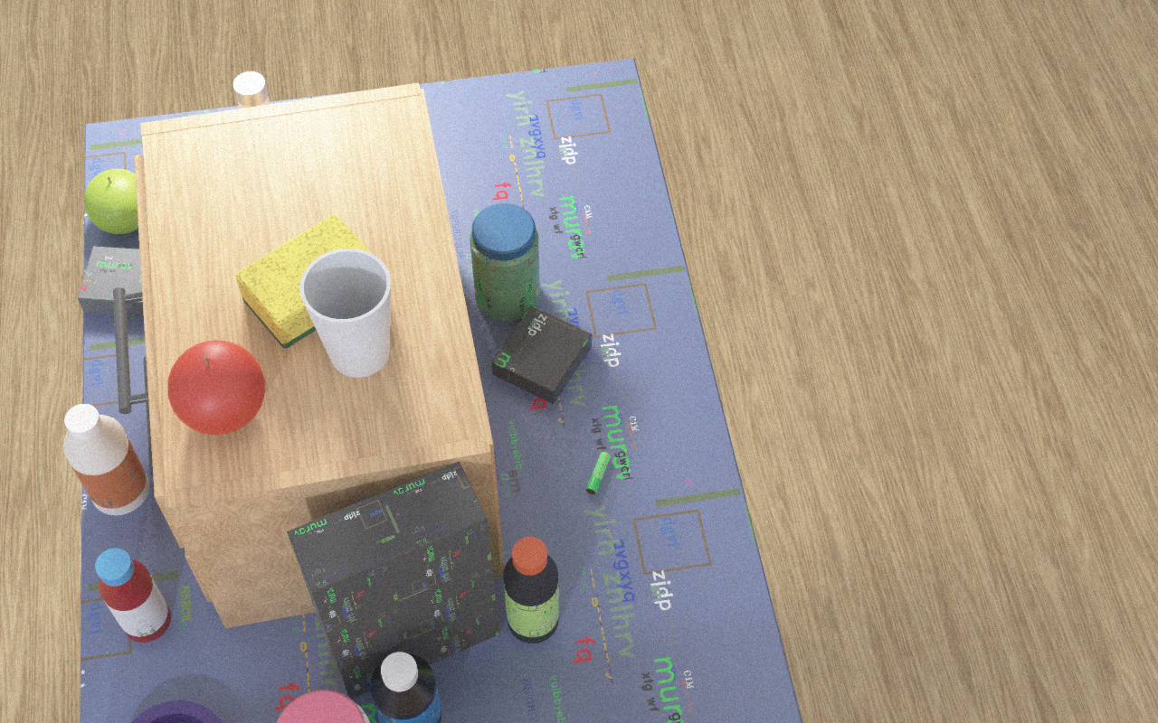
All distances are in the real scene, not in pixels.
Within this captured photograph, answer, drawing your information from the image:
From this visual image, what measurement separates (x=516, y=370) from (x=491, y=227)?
0.15 m

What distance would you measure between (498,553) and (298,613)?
7.74 inches

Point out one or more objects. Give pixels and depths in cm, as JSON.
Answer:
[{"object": "jar", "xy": [505, 261], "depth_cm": 149.8}, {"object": "bottle", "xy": [132, 596], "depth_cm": 132.1}]

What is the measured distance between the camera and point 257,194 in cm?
136.3

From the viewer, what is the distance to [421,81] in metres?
3.03

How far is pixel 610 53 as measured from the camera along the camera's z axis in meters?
3.08

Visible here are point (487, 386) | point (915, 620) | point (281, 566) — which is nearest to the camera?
point (281, 566)

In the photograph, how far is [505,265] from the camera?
4.918ft

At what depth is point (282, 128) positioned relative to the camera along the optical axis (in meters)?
1.40

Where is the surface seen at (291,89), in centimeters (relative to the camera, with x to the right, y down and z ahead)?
(-57.2, -54.1, 302.0)

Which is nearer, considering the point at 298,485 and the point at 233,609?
the point at 298,485

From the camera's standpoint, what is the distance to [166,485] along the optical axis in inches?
47.48

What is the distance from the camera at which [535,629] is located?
136.9cm

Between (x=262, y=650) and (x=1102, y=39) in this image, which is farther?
(x=1102, y=39)

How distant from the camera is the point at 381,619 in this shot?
4.132ft

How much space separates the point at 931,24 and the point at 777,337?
856mm

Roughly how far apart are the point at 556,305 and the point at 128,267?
17.70 inches

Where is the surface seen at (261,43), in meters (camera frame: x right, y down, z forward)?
(-0.645, -0.647, 3.086)
